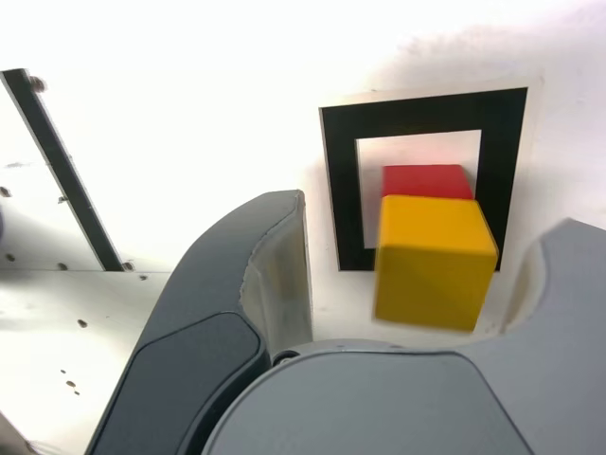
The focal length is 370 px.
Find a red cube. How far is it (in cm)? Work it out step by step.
Location: (426, 181)
Edges: (383, 178), (469, 182)
Apparent size = sqrt((469 - 383)**2 + (182 - 178)**2) = 86 px
True size ~ 4.0 cm
Depth = focal length * true size / apparent size = 370 * 4.0 / 86 = 17.2 cm
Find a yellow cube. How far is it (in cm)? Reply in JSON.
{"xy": [435, 261], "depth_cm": 13.2}
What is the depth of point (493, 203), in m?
0.200
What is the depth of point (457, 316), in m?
0.143
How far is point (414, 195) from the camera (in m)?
0.167
